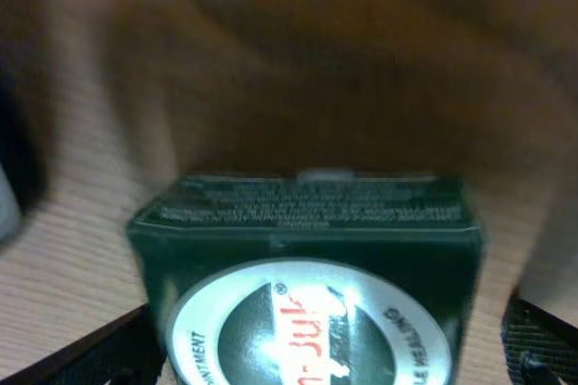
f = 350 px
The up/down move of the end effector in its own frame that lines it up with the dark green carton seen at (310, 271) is 3.5 centimeters up.
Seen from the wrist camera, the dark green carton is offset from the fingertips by 0.2 centimeters to the left.
